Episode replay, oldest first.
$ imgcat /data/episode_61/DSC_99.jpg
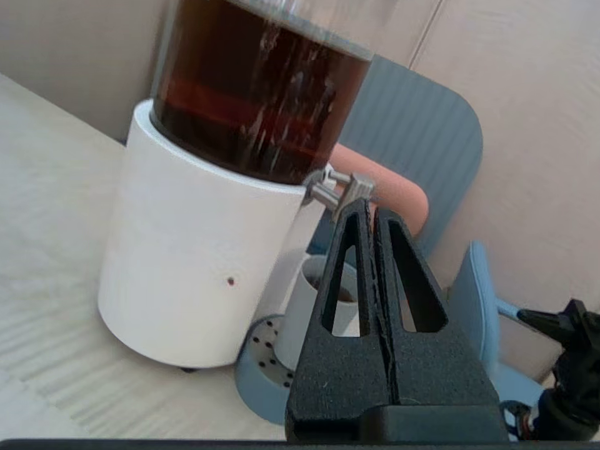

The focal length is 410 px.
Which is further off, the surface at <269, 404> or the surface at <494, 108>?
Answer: the surface at <494, 108>
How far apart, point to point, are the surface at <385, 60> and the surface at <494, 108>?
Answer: about 14 in
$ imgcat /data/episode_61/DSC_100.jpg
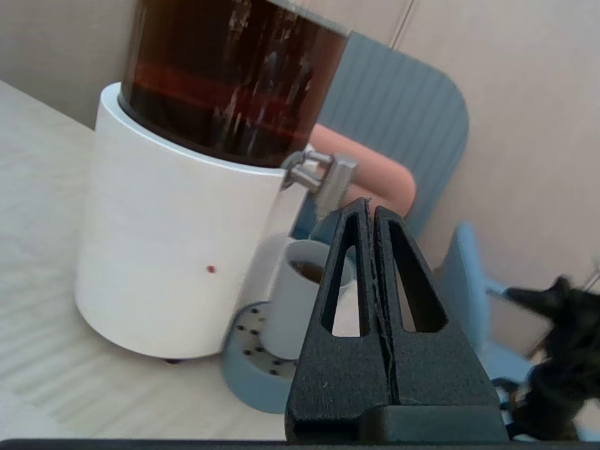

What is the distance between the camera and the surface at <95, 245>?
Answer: about 16 in
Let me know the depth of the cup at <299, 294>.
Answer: about 15 in
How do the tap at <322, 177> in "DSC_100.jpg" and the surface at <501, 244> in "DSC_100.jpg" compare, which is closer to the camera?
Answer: the tap at <322, 177> in "DSC_100.jpg"
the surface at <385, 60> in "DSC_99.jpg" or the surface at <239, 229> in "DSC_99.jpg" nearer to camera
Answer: the surface at <239, 229> in "DSC_99.jpg"
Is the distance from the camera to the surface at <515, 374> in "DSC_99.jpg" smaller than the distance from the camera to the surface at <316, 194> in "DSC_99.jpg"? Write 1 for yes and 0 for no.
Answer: 0
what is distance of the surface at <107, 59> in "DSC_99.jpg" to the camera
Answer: about 55 in
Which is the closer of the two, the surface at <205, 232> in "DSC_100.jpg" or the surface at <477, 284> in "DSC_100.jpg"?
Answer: the surface at <205, 232> in "DSC_100.jpg"
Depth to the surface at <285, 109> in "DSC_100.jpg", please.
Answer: about 14 in
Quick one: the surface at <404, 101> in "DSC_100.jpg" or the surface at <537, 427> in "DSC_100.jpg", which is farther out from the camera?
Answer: the surface at <404, 101> in "DSC_100.jpg"
